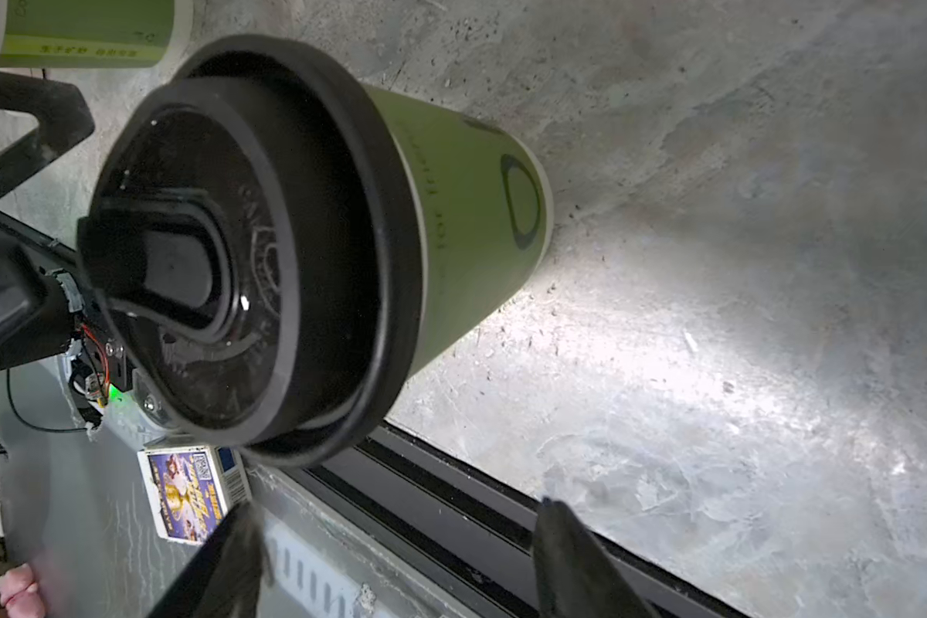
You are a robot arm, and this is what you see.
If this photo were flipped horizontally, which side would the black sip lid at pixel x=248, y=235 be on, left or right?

right

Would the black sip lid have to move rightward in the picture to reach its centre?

yes

